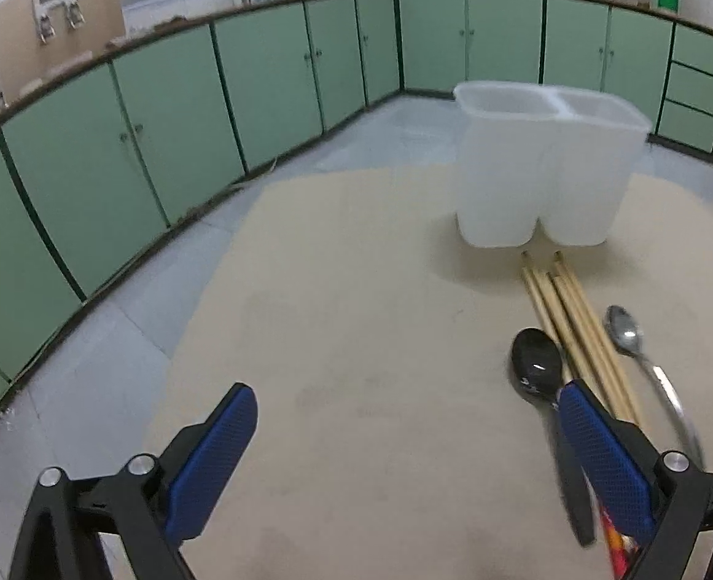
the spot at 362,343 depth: 0.26 m
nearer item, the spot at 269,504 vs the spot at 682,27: the spot at 269,504
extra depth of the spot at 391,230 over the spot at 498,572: 0.21 m
